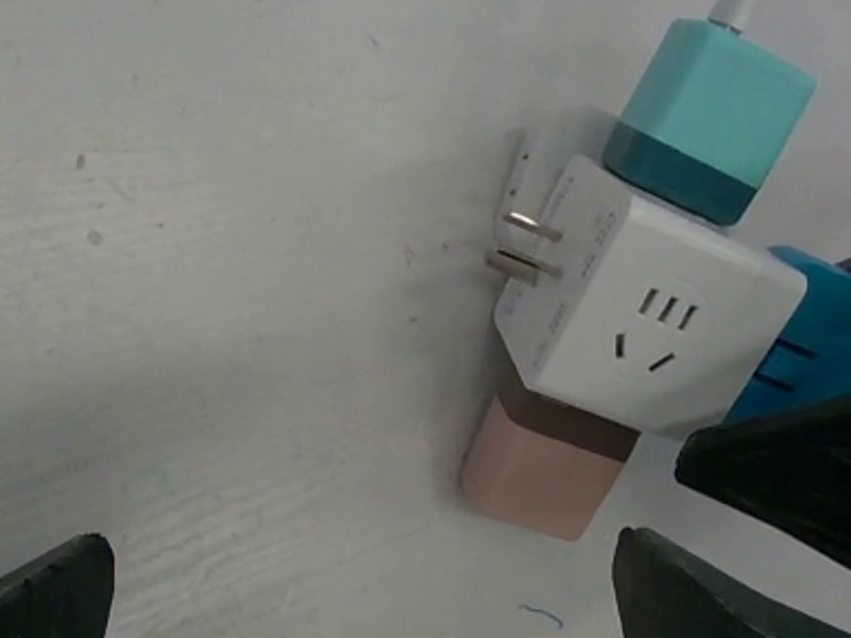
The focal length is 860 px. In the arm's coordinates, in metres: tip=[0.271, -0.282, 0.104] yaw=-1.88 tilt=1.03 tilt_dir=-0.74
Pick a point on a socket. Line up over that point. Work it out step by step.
Socket: pixel (654, 311)
Where the gripper would land: (172, 512)
Offset right in the image ≈ 0.107 m
Offset up in the image ≈ 0.054 m
Image right, in the arm's axes = (cos(yaw), sin(yaw)) = (cos(-1.88), sin(-1.88)) = (-0.304, -0.953)
Image up, in the arm's axes = (-sin(yaw), cos(yaw)) = (0.953, -0.304)
Move = offset right × image right + offset up × image up = 0.107 × (-0.304, -0.953) + 0.054 × (0.953, -0.304) = (0.019, -0.118) m
Target = tip + move = (0.271, -0.282) + (0.019, -0.118) = (0.290, -0.400) m
Length of the move = √(0.019² + (-0.118)²) = 0.120 m
Lined up before moving (within 0.02 m)? 0.120 ≥ 0.02, so no
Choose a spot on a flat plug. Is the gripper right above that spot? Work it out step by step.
Flat plug: pixel (816, 331)
Where the gripper would land: (172, 512)
Offset right in the image ≈ 0.169 m
Offset up in the image ≈ 0.053 m
Image right, in the arm's axes = (cos(yaw), sin(yaw)) = (cos(-1.88), sin(-1.88)) = (-0.304, -0.953)
Image up, in the arm's axes = (-sin(yaw), cos(yaw)) = (0.953, -0.304)
Move = offset right × image right + offset up × image up = 0.169 × (-0.304, -0.953) + 0.053 × (0.953, -0.304) = (-0.001, -0.177) m
Target = tip + move = (0.271, -0.282) + (-0.001, -0.177) = (0.270, -0.459) m
Length of the move = √((-0.001)² + (-0.177)²) = 0.177 m
Lined up (within 0.02 m)? 0.177 ≥ 0.02, so no
